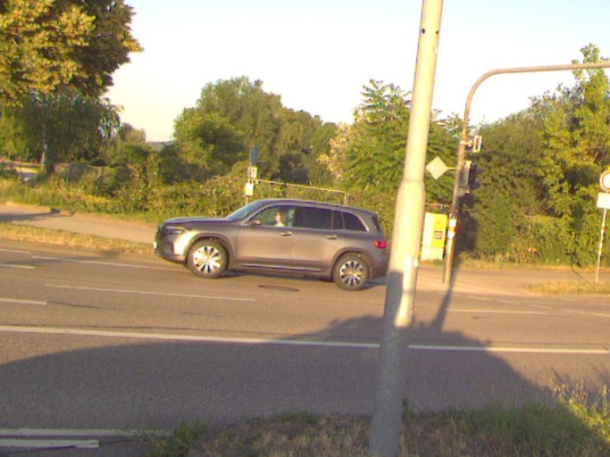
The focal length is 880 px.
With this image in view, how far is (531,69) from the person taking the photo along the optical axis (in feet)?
68.3

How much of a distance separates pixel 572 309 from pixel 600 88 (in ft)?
47.6

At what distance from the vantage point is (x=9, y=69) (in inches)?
803

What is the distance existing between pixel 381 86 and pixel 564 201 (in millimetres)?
8415

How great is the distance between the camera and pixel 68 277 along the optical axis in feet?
48.5

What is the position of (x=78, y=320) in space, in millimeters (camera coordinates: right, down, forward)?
(-2422, 966, 10139)

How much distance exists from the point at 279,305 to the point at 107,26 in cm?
1183

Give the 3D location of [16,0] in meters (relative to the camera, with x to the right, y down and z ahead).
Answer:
(-5.97, -4.64, 19.70)

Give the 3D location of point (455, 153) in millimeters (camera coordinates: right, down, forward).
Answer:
(5460, -2639, 31394)

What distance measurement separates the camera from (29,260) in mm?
16915

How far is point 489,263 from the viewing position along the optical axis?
98.3 ft

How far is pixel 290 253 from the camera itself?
681 inches

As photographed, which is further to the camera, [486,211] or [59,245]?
[486,211]

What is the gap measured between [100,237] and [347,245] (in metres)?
8.17

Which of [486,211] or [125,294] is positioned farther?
[486,211]

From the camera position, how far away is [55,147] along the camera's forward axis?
50309 mm

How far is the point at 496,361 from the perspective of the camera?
1019cm

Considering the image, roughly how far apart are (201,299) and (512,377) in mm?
5772

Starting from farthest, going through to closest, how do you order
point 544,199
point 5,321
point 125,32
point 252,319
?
point 544,199 → point 125,32 → point 252,319 → point 5,321

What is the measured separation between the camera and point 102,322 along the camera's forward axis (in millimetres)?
10222

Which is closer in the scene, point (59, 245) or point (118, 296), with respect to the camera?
point (118, 296)

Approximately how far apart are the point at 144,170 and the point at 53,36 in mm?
15011

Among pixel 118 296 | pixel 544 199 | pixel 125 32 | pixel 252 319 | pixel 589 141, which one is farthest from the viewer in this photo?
pixel 544 199
